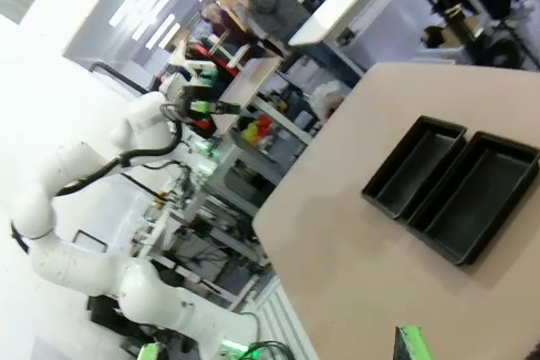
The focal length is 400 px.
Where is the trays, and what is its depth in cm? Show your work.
Location: (413, 167)
Opposite edges: (381, 210), (449, 122)
Span in the image = √((449 − 381)² + (210 − 122)²) = 111 px
True span ≈ 19.4 cm
Depth = focal length × true span ÷ span in the image = 400 × 19.4 ÷ 111 = 69.9 cm
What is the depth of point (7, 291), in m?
2.683
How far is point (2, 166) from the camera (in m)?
3.273
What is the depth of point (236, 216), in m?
2.936
